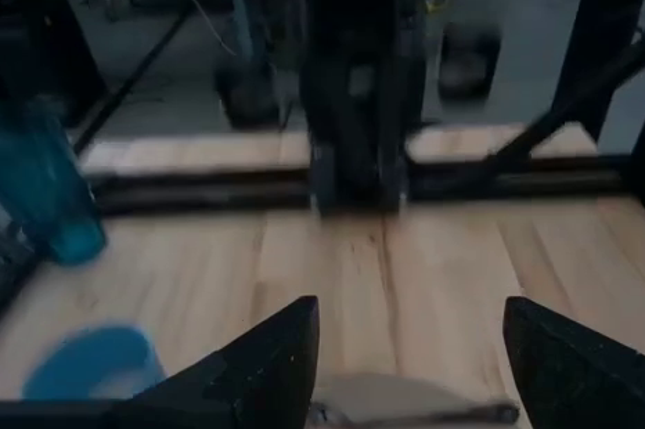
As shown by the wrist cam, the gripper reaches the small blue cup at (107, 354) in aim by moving down.
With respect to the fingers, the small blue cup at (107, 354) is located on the left.
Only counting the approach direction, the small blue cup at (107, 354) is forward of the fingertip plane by 17 centimeters.
